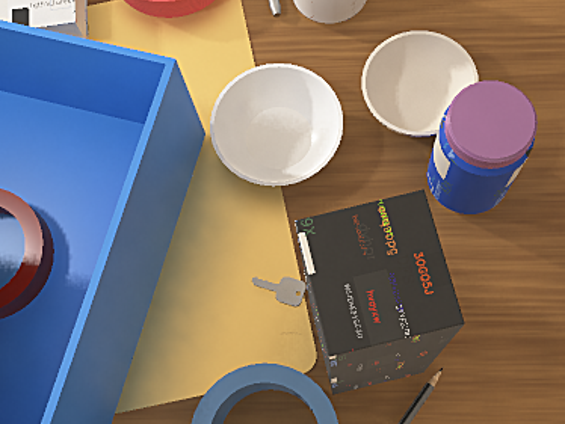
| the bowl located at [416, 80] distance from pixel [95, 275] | 31.4 cm |
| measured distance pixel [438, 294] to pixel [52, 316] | 33.9 cm |
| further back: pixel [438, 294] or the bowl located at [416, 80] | The bowl located at [416, 80] |
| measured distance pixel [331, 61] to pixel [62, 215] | 25.7 cm |
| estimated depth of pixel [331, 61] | 65.7 cm |
